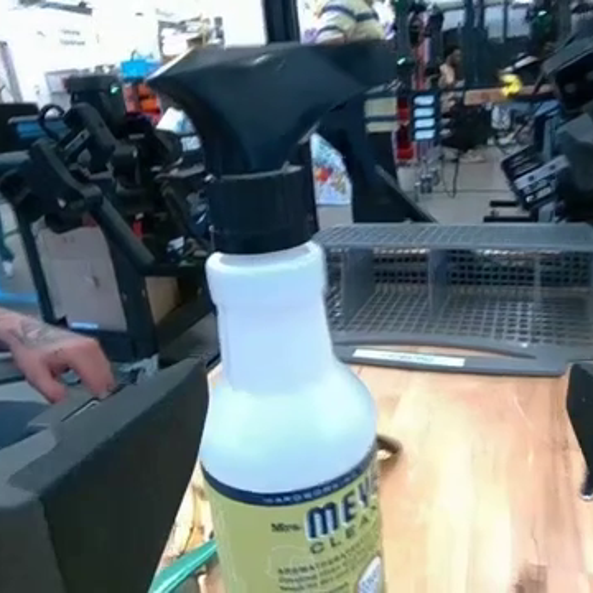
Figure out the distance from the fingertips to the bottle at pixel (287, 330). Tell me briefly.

6.3 cm in a straight line.

